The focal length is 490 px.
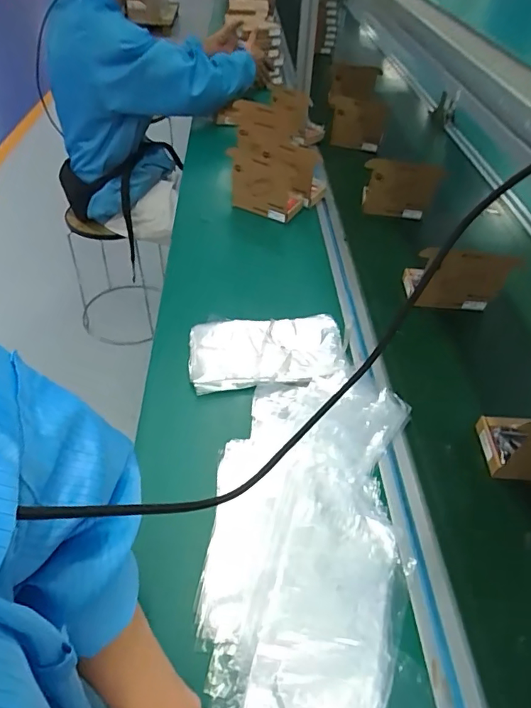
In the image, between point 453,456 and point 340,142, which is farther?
point 340,142

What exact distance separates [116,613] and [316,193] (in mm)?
916

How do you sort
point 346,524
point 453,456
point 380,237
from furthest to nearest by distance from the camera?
point 380,237 > point 453,456 > point 346,524

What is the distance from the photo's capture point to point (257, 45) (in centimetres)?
154.7

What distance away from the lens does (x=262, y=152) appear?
95.2 centimetres

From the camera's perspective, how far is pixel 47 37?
1266 mm

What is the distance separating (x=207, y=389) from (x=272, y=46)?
1.353m

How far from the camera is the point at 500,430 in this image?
2.051ft

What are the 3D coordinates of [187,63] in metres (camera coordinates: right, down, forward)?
(-0.190, -0.705, 1.179)

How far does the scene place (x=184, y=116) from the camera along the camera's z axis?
129.4 centimetres

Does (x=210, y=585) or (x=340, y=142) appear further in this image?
(x=340, y=142)

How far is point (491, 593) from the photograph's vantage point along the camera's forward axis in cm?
51.5

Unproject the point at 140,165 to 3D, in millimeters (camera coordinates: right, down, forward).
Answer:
(-375, -565, 1456)

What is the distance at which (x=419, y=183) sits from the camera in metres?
1.004

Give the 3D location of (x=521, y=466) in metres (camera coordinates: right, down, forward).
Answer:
(0.311, 0.137, 0.590)

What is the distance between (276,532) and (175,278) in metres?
0.663

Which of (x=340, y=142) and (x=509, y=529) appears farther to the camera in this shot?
(x=340, y=142)

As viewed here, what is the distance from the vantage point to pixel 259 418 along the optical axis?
2.079 ft

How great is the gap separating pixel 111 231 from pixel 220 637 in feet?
4.287

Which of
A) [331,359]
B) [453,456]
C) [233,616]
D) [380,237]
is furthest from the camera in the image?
[380,237]

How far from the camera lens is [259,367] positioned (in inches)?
26.65

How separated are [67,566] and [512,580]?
464 mm

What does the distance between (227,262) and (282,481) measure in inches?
20.03
